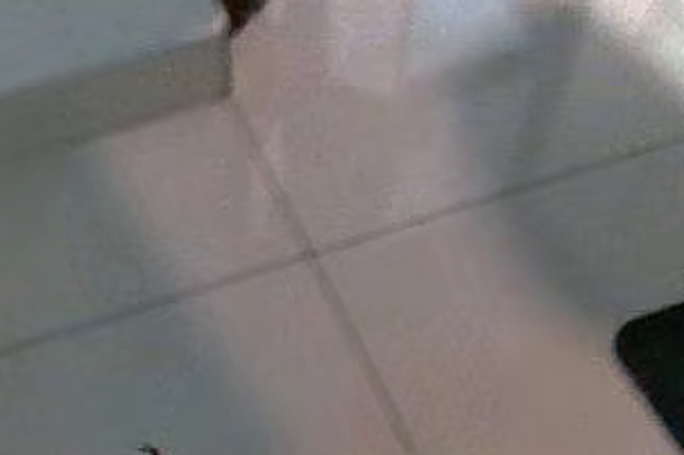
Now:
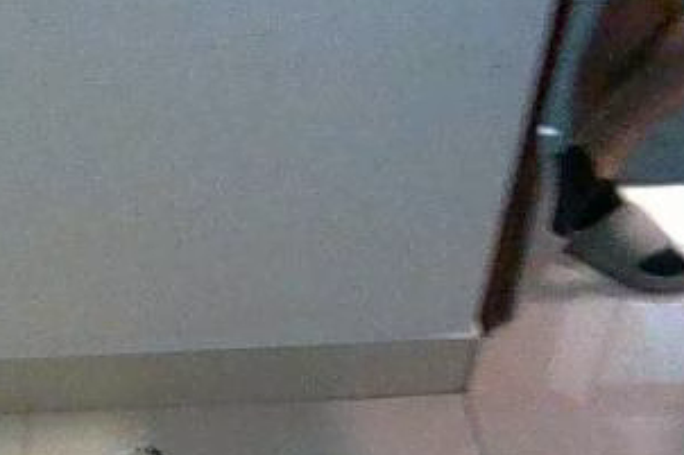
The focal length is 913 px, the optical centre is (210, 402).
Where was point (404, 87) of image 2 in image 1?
out of view
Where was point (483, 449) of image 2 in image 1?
[260, 153]
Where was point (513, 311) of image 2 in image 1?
out of view
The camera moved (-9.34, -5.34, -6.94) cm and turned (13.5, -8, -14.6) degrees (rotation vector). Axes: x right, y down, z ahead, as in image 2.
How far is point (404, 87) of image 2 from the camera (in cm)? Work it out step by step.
In image 1: out of view, so can't triangulate
Depth by eye ≈ 91.7 cm
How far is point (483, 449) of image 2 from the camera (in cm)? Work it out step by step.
In image 1: (260, 153)
Lens distortion: small
Without the rotation = (260, 153) rotated by (-13.5, 8, 14.6) degrees = (419, 406)
Parallax in x = 419 − 483 = -64 px
Pixels from centre = 419 − 210 = 209 px
Depth = (focal length × move right − pixels from centre × move ahead) ÷ parallax = (913 × (-9.34) − 209 × (-6.94)) ÷ (-64) = (-8527.42 − (-1450.46)) ÷ (-64) = -7076.96 ÷ (-64) = 110.6 cm
